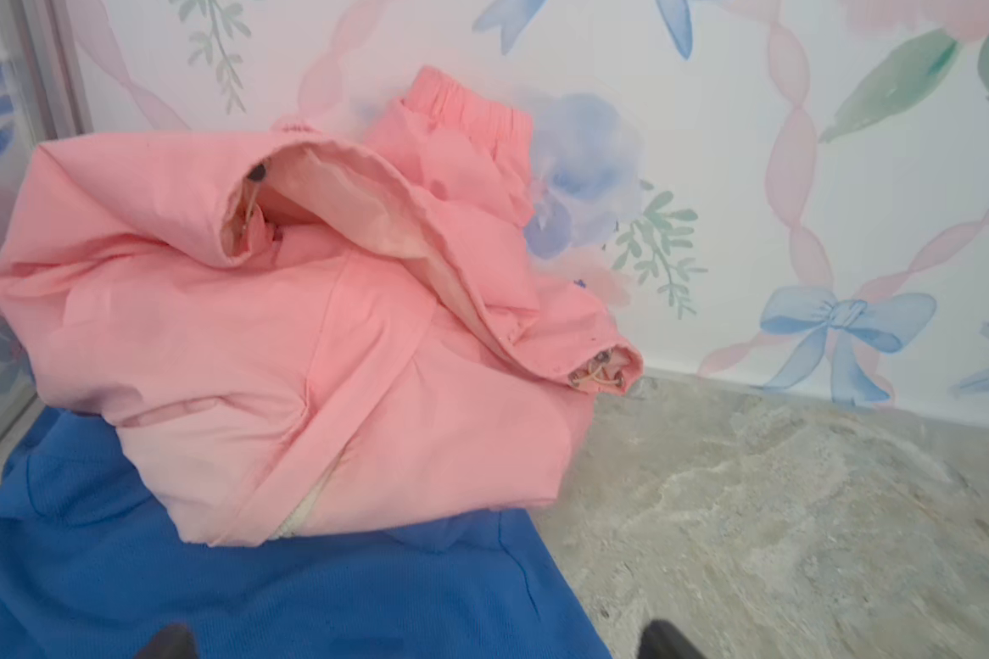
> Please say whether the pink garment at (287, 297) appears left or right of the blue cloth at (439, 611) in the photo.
left
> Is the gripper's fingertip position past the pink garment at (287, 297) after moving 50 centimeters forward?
Yes.
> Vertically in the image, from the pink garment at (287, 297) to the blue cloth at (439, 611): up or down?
down
